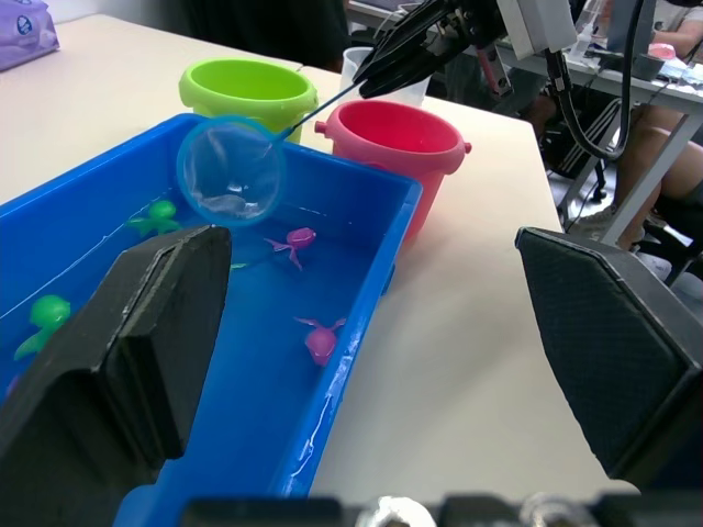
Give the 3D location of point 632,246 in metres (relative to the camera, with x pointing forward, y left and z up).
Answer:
(1.451, -0.965, 0.060)

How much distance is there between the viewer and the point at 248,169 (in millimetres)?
291

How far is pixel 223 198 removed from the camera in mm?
289

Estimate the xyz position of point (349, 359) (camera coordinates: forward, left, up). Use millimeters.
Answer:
(174, 0, -39)

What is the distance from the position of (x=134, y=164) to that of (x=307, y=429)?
8.31 inches

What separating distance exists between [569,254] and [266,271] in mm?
233

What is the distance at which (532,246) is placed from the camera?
93 mm

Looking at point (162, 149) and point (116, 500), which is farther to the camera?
point (162, 149)

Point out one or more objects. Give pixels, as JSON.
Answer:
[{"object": "pink bucket", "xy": [389, 137]}]

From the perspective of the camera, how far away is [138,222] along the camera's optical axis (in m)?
0.286

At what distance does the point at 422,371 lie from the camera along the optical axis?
0.261m

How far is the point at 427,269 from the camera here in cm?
34.4

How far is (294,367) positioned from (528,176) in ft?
1.332

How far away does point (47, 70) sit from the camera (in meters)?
0.531

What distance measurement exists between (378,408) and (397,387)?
0.020 meters

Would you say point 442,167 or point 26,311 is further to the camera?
point 442,167

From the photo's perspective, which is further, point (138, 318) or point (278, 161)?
point (278, 161)

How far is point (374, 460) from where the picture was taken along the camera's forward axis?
21.1 centimetres
